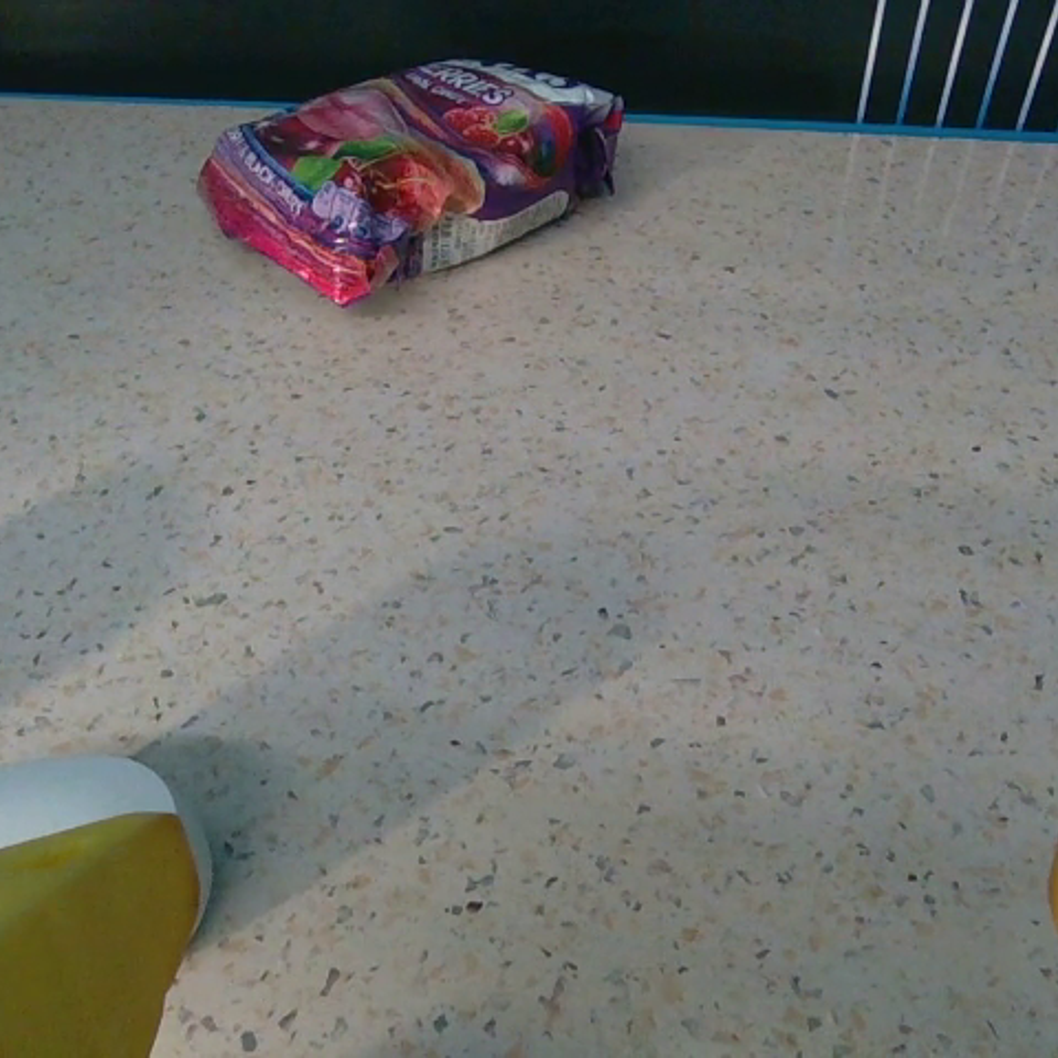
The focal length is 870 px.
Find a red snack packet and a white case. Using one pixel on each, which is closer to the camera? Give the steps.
Red snack packet: at (417, 177), depth: about 27.5 cm
White case: at (9, 799), depth: about 15.0 cm
Depths: 15.0 < 27.5
Closer to the camera: white case
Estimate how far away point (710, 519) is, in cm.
22.7
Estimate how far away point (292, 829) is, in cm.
17.3
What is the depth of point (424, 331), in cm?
28.5
